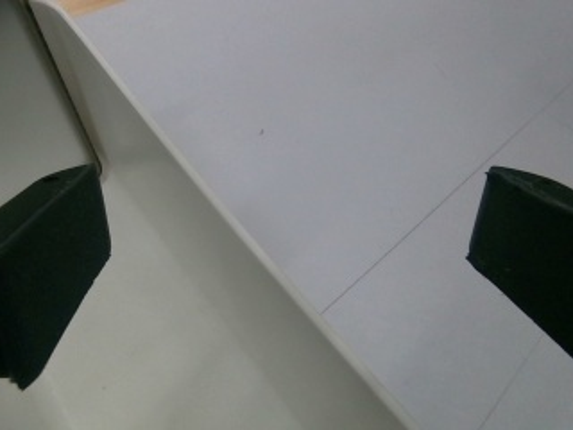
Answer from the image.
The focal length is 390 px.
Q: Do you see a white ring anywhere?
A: nope
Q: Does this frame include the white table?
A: yep
